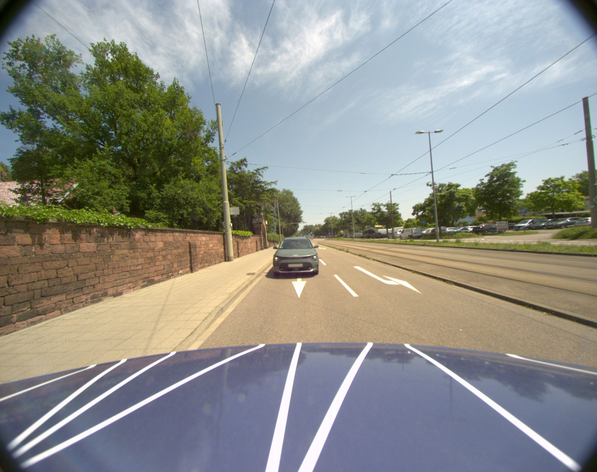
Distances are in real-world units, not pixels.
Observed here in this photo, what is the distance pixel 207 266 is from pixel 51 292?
23.1 ft

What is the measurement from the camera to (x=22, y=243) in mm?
3863

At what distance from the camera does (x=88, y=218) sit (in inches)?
209

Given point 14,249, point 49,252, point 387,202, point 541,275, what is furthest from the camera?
point 387,202

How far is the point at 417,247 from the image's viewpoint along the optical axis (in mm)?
18990

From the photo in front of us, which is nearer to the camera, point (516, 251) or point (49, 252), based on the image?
point (49, 252)

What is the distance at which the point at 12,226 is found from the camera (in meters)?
3.68

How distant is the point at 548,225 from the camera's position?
113 ft

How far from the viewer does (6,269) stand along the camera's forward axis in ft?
11.9

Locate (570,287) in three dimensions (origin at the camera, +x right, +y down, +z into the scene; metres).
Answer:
(6.76, 1.23, 5.23)

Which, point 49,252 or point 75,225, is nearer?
point 49,252

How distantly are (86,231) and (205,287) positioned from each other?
131 inches

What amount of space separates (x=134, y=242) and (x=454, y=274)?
10.7 m

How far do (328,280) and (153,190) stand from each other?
57.2 ft

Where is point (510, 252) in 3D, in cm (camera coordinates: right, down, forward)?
(1112, 74, 1103)

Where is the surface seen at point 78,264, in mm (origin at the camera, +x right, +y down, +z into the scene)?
(-5081, 610, 4813)

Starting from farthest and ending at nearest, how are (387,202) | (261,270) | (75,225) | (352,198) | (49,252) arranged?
1. (387,202)
2. (352,198)
3. (261,270)
4. (75,225)
5. (49,252)

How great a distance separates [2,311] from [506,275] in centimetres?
1236

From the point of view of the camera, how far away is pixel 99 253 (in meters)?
5.33

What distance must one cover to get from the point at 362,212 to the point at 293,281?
226ft

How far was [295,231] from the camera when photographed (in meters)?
67.5

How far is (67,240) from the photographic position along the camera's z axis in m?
4.60

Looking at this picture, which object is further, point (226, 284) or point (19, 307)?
point (226, 284)
